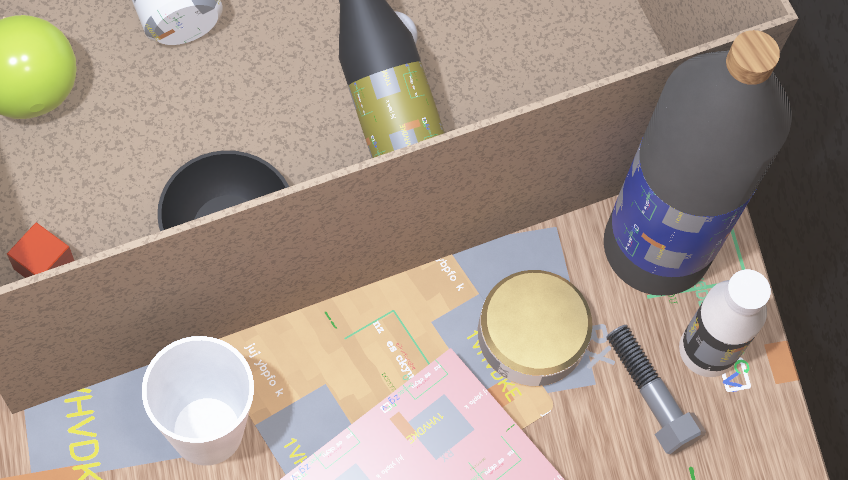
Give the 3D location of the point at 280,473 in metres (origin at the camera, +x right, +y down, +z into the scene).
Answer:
(-0.106, 0.173, 1.198)

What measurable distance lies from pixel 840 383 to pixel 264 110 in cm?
64.7

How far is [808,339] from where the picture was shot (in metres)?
1.644

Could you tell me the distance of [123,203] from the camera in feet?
4.172

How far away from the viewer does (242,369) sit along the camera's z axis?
113.0cm

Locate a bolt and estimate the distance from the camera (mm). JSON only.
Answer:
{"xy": [656, 394], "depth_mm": 1215}

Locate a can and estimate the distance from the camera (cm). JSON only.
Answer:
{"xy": [534, 327], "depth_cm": 121.7}

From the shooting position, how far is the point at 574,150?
3.865 ft

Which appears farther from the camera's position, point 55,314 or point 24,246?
point 24,246

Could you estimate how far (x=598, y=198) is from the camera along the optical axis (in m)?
1.294

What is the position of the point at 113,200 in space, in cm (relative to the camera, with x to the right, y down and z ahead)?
(-24.5, -3.1, 127.2)

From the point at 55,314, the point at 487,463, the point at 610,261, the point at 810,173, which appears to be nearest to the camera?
the point at 55,314

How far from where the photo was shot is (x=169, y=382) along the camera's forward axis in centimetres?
115.9

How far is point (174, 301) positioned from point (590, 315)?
1.038 ft

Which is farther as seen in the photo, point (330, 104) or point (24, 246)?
point (330, 104)

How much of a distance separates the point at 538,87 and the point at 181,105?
29.3cm

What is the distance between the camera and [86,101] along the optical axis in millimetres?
1304

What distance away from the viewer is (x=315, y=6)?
4.435ft

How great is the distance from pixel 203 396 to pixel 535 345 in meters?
0.252
